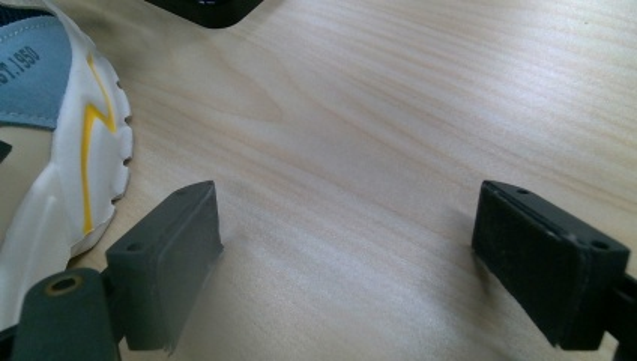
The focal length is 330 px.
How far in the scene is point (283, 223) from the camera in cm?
10.6

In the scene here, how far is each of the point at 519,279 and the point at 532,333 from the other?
29 mm

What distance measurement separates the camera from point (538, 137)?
0.12 m

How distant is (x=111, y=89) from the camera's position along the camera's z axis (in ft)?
0.40

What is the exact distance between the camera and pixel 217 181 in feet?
0.37

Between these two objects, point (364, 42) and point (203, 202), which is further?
point (364, 42)

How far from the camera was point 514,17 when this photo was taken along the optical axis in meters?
0.15

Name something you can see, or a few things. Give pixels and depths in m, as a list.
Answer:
- bare table [391, 113]: 0.128 m

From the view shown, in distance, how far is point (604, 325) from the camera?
0.06m

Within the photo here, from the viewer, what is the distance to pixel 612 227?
0.10m

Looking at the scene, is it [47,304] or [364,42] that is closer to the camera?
[47,304]

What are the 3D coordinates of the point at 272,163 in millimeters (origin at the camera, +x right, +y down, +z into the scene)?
(-16, -6, 117)

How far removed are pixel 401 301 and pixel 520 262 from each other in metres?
0.04

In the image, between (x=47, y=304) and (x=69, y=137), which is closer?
(x=47, y=304)

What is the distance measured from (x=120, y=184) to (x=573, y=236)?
12.5 centimetres

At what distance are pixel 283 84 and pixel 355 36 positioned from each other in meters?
0.04

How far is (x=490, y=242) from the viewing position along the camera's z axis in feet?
0.27

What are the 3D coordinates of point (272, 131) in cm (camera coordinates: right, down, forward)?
(-1.7, -1.8, 12.4)
